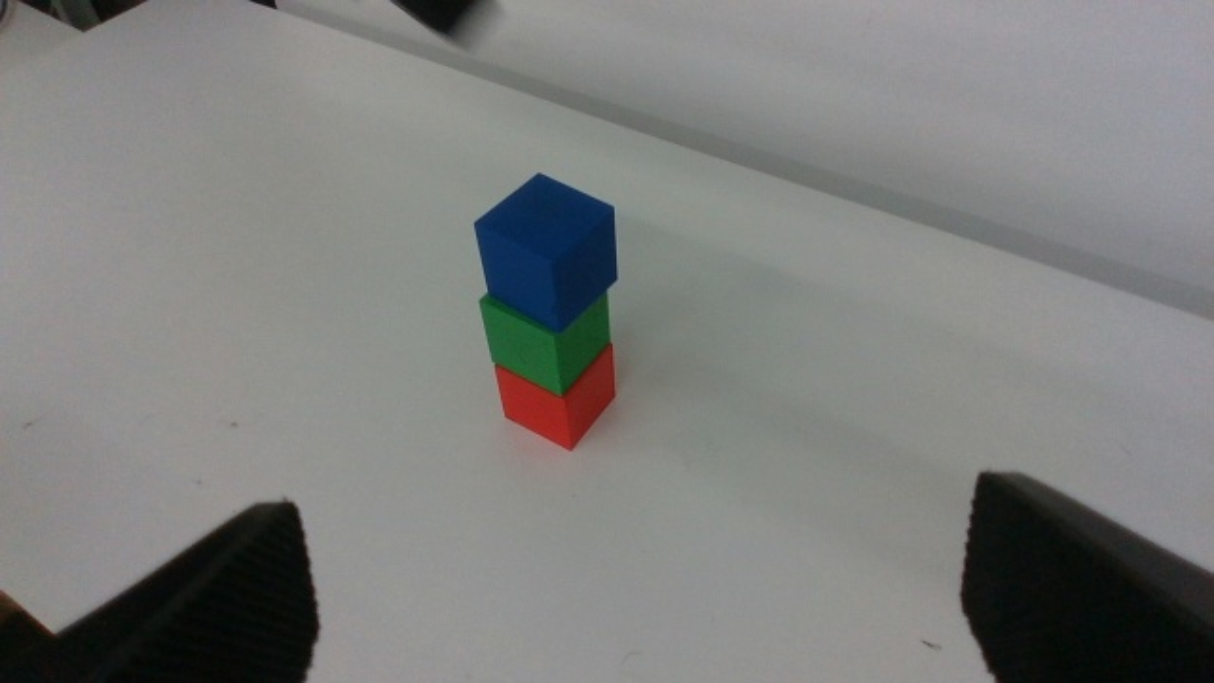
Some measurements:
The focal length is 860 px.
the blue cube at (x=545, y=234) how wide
Close to 76 mm.
